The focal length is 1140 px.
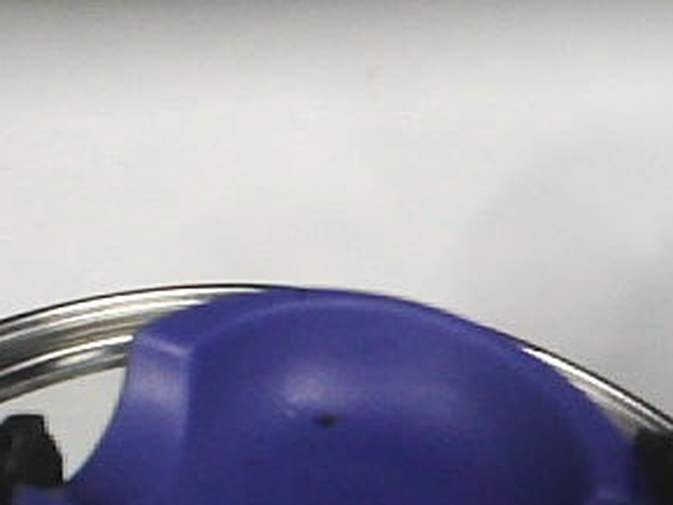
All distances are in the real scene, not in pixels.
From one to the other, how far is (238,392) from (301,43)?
0.881 feet

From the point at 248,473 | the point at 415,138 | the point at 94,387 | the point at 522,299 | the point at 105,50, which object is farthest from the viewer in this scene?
the point at 522,299

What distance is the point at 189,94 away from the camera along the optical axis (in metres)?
0.377

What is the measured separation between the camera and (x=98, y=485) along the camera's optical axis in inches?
4.16

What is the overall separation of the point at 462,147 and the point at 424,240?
3.9 cm

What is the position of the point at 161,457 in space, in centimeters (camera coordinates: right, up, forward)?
(-1.6, -1.9, 10.9)

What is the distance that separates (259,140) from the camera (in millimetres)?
389

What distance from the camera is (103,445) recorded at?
0.355 feet

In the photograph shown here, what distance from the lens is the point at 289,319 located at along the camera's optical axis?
0.397ft

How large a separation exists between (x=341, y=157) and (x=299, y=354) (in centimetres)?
27.8

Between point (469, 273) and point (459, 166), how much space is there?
4.5 centimetres

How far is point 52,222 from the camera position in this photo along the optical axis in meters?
0.396

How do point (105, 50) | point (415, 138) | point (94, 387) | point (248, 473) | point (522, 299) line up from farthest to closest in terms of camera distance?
point (522, 299) → point (415, 138) → point (105, 50) → point (94, 387) → point (248, 473)

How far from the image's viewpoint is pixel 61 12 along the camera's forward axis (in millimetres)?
358

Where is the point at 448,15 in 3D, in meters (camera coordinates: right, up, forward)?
(0.037, 0.078, 0.374)

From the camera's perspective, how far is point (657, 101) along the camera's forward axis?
399mm

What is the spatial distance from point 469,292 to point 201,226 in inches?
4.06

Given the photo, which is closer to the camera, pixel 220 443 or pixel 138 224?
pixel 220 443

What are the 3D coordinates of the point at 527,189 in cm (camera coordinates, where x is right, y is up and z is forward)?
(6.8, 2.3, 41.0)

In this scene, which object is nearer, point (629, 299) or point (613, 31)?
point (613, 31)

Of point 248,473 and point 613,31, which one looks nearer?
point 248,473

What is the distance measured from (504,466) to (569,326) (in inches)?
13.17

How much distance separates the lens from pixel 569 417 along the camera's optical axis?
11.4 centimetres
